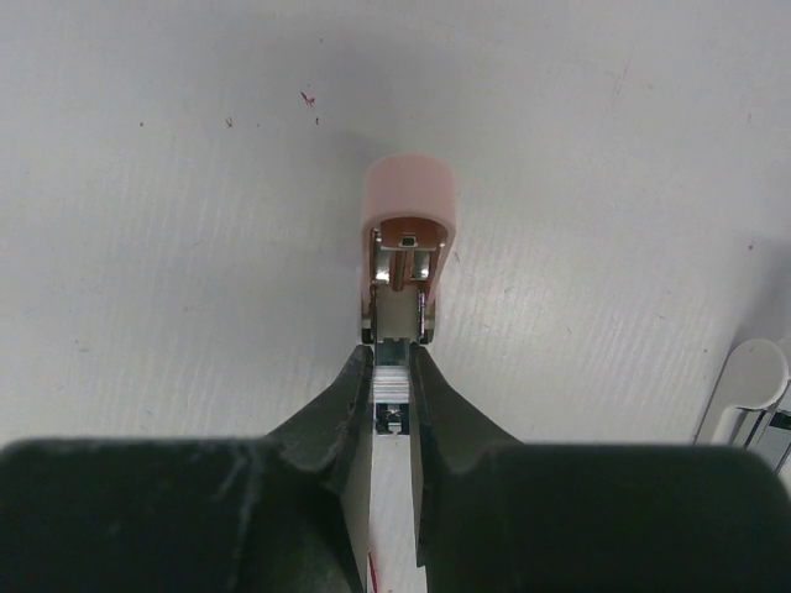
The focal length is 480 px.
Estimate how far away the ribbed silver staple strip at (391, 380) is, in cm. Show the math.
True size ≈ 1.3 cm
Edges: (391, 366), (391, 403)
Apparent size = 403 − 366 = 37 px
Depth = focal length × true size / apparent size = 480 × 1.3 / 37 = 16.9 cm
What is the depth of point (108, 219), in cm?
16.6
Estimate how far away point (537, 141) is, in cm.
16.8
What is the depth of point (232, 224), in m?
0.17
